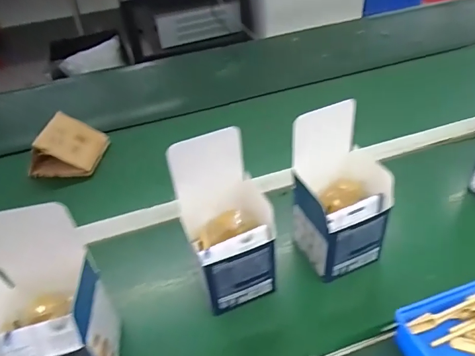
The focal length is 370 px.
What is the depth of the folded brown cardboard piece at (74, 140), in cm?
67.7
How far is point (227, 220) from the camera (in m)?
0.369
